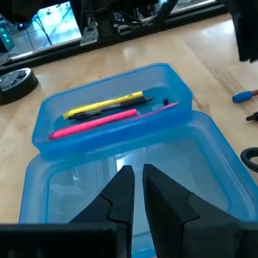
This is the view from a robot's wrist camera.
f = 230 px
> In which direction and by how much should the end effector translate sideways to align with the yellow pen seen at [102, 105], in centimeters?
2.9 cm to the left
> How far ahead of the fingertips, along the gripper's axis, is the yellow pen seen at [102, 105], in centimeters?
27.5 cm
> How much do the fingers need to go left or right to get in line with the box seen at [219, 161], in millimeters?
97 mm to the right
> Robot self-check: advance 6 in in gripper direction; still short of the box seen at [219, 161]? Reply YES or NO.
NO
